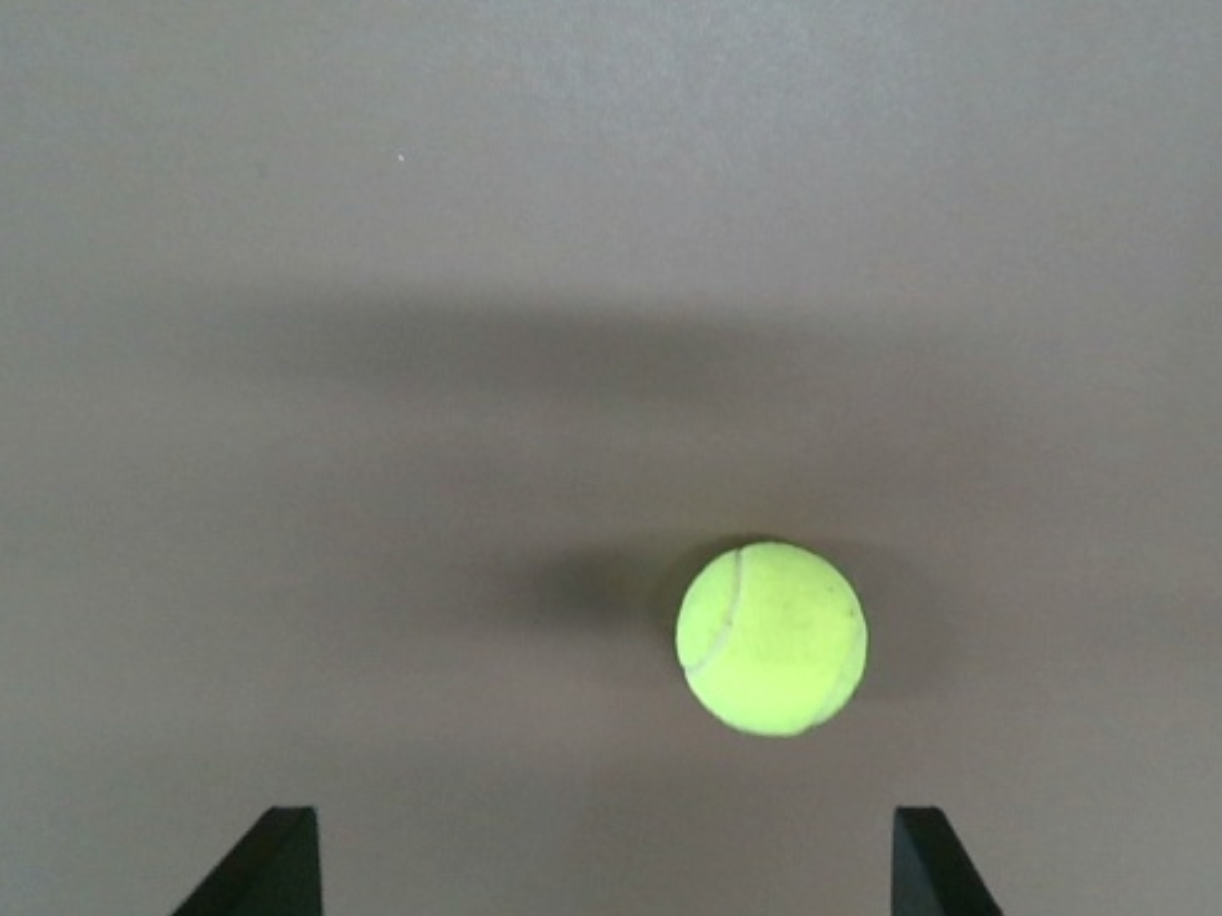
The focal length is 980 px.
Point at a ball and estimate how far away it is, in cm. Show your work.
Location: (771, 638)
Edges: (702, 569), (842, 709)
Apparent size = √((842 - 702)² + (709 - 569)²) = 198 px
True size ≈ 6.7 cm
Distance = focal length · true size / apparent size = 980 · 6.7 / 198 = 33.2 cm
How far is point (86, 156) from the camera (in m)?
0.32
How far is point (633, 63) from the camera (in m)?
0.31
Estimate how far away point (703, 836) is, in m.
0.40
